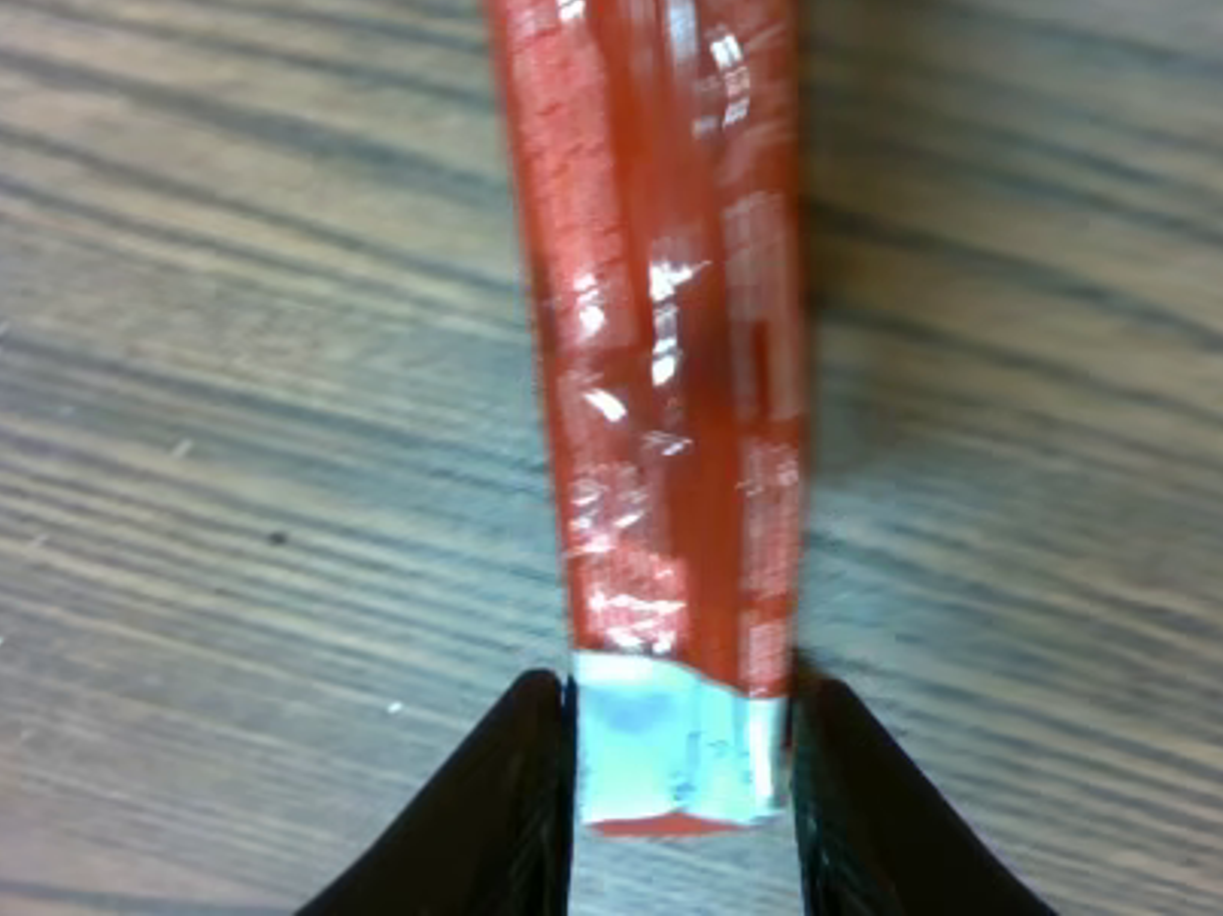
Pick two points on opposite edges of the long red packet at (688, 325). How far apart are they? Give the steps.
True size ~ 2.8 cm
Endpoints: (536, 330), (803, 323)
Size in the image = sqrt((803 - 536)**2 + (330 - 323)**2) = 267 px
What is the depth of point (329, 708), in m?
0.139
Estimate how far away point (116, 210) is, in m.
0.113
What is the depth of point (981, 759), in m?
0.128
